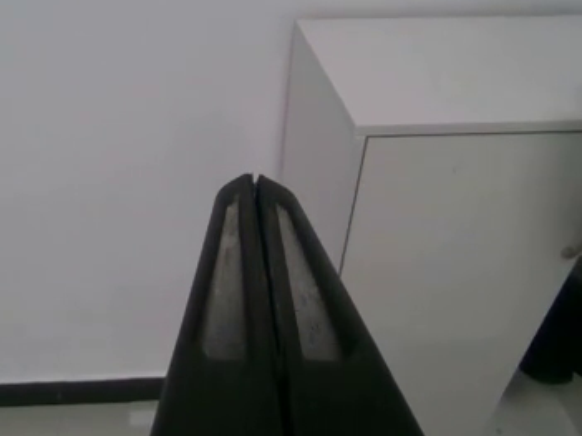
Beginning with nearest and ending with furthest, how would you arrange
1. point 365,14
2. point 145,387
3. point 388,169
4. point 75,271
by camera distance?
1. point 388,169
2. point 365,14
3. point 75,271
4. point 145,387

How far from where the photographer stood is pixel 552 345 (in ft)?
2.517

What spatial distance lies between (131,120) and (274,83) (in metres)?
0.177

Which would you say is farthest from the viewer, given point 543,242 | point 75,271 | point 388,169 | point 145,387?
point 145,387

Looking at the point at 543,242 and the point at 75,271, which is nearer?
the point at 543,242

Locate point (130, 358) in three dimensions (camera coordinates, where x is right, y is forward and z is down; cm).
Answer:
(-27.9, 91.3, 24.5)

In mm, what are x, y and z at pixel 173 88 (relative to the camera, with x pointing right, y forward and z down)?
(-140, 630, -153)

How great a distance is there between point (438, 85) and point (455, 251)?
0.466 ft

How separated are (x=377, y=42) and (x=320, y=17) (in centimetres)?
9.6

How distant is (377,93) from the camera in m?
0.446

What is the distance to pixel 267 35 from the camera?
0.615 meters

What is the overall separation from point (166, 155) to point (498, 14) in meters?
0.421

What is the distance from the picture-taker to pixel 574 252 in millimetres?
529

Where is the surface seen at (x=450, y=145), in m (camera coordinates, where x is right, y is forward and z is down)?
(0.115, 0.423, -0.054)

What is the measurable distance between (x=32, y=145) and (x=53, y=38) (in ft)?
0.461

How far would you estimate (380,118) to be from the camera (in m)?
0.410

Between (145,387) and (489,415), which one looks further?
(145,387)

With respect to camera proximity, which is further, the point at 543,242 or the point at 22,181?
the point at 22,181

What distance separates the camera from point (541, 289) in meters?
0.560

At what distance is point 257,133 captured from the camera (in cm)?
68.8

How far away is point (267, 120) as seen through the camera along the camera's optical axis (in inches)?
26.72

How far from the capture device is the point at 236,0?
585 mm

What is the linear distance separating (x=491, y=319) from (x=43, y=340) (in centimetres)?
67.1
